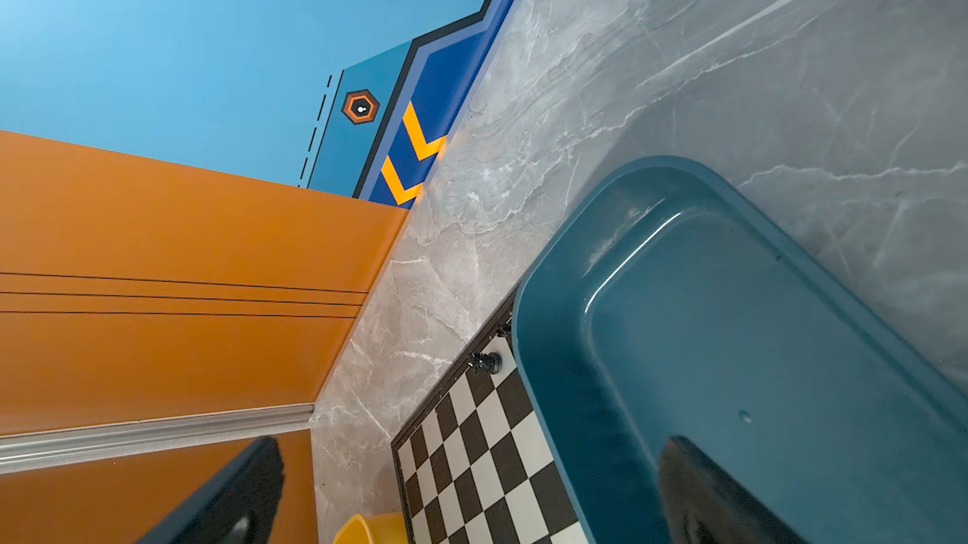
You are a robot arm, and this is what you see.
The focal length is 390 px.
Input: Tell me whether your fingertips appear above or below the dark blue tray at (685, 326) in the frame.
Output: below
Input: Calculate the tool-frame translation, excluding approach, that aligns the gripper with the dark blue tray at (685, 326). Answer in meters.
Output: 0.136 metres right, 0.066 metres down
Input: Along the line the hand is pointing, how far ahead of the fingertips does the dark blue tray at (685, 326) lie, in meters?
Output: about 0.126 metres
